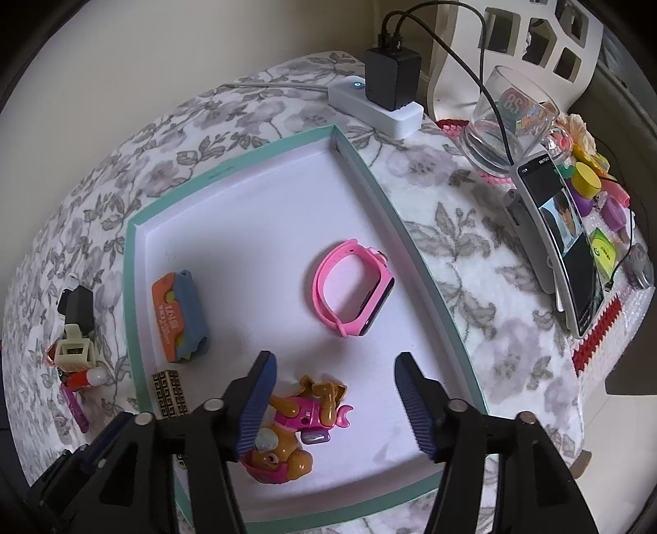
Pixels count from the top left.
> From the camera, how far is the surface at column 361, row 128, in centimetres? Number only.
23.6
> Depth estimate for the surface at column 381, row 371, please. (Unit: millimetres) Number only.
161
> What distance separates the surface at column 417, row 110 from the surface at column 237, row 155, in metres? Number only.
0.202
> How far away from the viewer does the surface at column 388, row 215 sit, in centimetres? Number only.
17.5
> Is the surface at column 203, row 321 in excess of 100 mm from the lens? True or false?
true
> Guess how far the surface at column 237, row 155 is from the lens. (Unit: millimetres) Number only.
238
